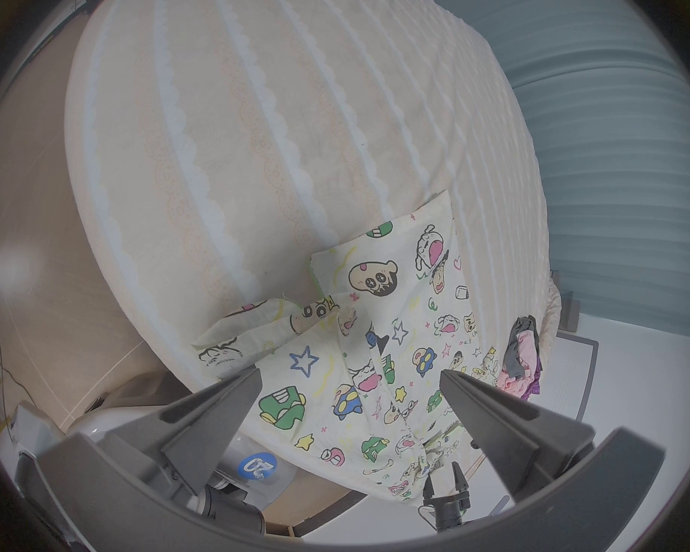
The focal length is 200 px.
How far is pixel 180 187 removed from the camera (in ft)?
0.35

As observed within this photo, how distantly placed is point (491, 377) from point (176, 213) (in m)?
0.67

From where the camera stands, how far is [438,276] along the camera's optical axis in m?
0.25

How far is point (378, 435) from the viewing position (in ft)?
0.69

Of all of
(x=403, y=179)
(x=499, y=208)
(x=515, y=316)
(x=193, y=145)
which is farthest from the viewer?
(x=515, y=316)

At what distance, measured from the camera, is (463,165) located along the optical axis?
0.27m

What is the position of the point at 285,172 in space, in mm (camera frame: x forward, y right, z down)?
(146, -49, -84)

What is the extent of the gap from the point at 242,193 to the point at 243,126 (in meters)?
0.06

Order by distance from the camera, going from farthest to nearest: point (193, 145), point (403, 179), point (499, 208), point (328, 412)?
point (499, 208) → point (403, 179) → point (328, 412) → point (193, 145)

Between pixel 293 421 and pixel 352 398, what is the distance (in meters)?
0.06

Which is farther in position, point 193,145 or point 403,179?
point 403,179

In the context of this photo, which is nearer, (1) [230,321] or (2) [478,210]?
(1) [230,321]

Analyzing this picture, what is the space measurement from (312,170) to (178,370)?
206 mm

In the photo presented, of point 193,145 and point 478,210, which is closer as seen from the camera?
point 193,145

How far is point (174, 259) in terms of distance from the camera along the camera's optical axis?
0.368ft

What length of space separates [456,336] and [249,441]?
1.062 ft

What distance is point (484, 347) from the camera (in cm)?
37.0

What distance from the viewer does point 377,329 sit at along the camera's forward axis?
6.92 inches

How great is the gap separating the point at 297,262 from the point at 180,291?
3.64 inches

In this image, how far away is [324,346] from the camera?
0.15 m

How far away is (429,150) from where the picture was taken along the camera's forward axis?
0.23 metres

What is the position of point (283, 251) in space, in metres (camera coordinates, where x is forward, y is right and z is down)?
(0.151, -0.049, -0.019)

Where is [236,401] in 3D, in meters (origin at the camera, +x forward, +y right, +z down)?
(0.065, -0.044, 0.051)
